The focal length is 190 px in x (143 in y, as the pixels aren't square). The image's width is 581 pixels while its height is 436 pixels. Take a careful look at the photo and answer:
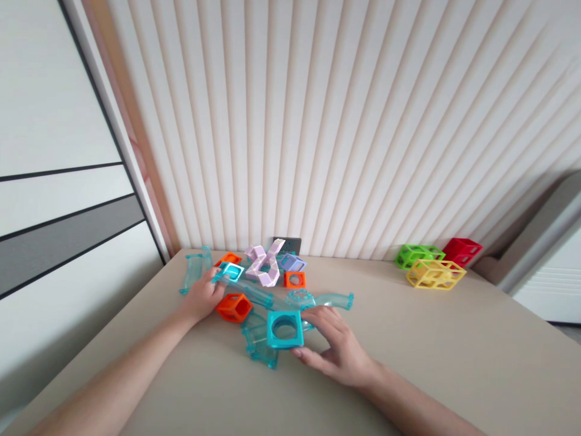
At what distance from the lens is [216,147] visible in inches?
16.49

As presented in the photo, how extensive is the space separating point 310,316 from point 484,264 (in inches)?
26.13

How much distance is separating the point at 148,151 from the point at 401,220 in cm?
70.6

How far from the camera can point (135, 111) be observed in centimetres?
36.3

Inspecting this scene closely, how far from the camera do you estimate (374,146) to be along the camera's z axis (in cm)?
42.4

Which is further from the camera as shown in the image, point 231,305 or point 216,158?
point 216,158

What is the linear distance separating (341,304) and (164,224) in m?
0.59

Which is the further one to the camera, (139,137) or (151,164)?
(151,164)

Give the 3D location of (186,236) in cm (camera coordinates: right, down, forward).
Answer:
(-35.0, 8.2, 60.4)

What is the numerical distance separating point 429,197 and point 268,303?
0.52m

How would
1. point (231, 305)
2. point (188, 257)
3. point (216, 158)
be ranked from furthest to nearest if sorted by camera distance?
point (188, 257) → point (216, 158) → point (231, 305)

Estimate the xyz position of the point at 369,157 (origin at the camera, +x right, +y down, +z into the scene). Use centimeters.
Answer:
(18.1, -18.4, 44.2)

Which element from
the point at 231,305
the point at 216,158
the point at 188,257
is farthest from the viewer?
the point at 188,257

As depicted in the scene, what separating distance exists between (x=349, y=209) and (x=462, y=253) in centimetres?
36.5

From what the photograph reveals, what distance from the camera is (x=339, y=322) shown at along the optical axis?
315 mm

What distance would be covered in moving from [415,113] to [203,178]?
50.3 centimetres

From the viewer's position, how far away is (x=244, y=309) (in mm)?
380

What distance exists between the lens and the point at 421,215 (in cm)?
55.0

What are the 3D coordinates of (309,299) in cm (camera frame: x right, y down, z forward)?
(4.0, 23.8, 43.4)

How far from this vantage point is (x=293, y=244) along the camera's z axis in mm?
607

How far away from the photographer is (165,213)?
544 mm

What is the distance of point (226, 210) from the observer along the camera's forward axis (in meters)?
0.53
